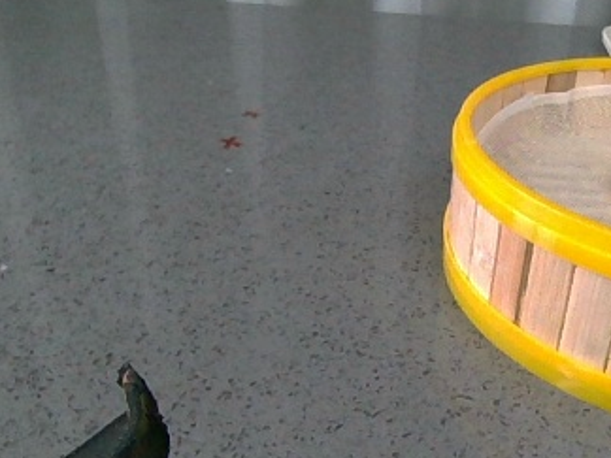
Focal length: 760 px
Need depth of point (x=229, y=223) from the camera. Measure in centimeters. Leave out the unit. 37.3
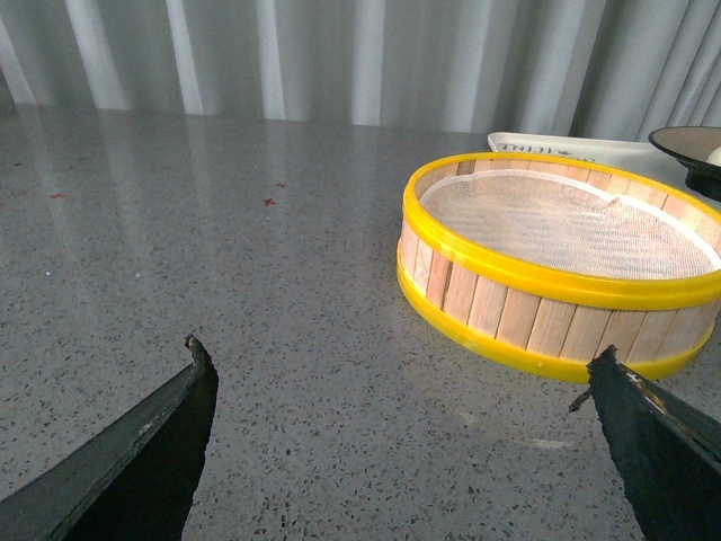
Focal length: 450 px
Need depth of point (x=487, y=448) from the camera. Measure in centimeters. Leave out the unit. 21.2
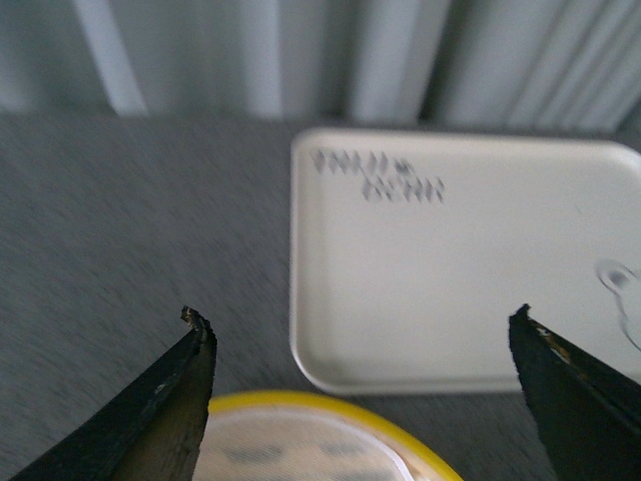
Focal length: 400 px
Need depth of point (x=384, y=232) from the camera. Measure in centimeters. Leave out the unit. 35.6
